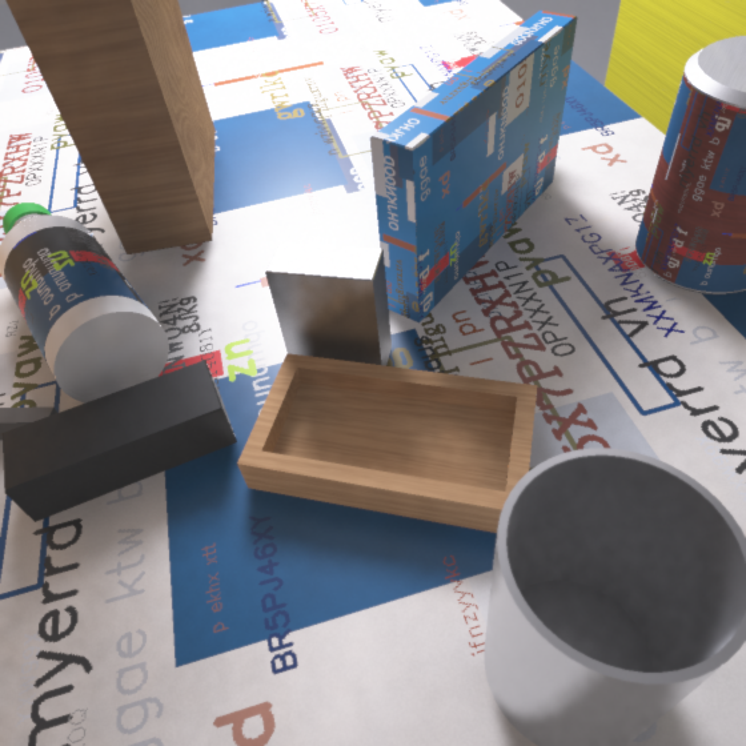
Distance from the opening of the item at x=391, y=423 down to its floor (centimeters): 1.2 centimeters
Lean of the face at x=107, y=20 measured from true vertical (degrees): 0 degrees
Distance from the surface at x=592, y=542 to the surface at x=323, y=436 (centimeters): 13.0 centimeters
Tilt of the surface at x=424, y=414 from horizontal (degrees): 0 degrees
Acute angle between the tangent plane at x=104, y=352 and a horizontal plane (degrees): 90 degrees
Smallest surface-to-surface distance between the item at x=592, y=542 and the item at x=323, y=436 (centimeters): 2.1 centimeters
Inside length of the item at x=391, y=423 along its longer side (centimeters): 10.7 centimeters
